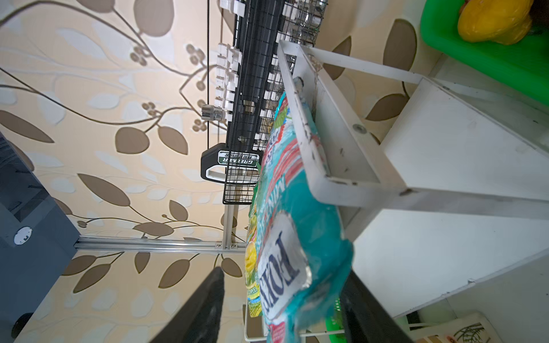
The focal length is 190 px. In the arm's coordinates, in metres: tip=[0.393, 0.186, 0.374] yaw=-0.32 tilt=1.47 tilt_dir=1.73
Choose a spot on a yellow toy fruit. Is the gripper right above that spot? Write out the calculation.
Yellow toy fruit: pixel (498, 20)
Going straight down, the gripper lands: right of the image
Error right in the image ≈ 0.068 m, after correcting for the viewing angle (in raw pixels, the point is left of the landing spot)
Error up in the image ≈ 0.264 m
Image right, in the arm's axes = (cos(yaw), sin(yaw)) = (cos(-0.32), sin(-0.32)) = (0.949, -0.315)
Image up, in the arm's axes = (-sin(yaw), cos(yaw)) = (0.315, 0.949)
Move = error right × image right + error up × image up = 0.068 × (0.949, -0.315) + 0.264 × (0.315, 0.949) = (0.148, 0.229) m
New position = tip + move = (0.393, 0.186) + (0.148, 0.229) = (0.541, 0.415) m
Length of the move = √(0.148² + 0.229²) = 0.273 m
Lined up (within 0.02 m)? 0.273 ≥ 0.02, so no
